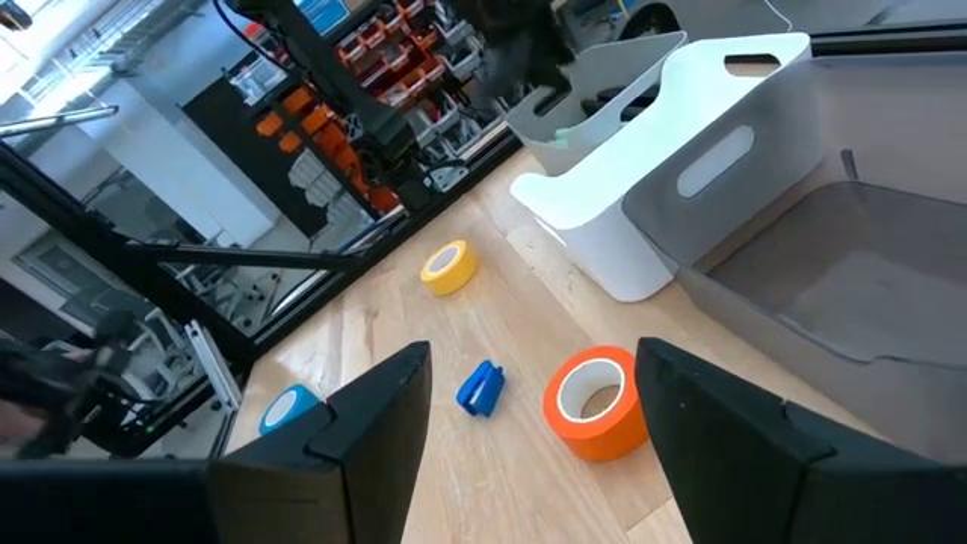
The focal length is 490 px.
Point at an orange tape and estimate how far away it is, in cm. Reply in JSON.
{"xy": [602, 437], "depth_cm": 25.4}
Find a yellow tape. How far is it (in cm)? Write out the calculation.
Position in the image: (447, 271)
Endpoints: (428, 286), (472, 249)
Apparent size = √((472 - 428)² + (286 - 249)²) = 57 px
Physical size ≈ 6.1 cm
Distance from the camera = focal length × physical size / apparent size = 490 × 6.1 / 57 = 52.4 cm
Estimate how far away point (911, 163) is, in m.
0.26
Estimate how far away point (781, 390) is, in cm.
23.5
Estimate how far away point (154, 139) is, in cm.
402.6
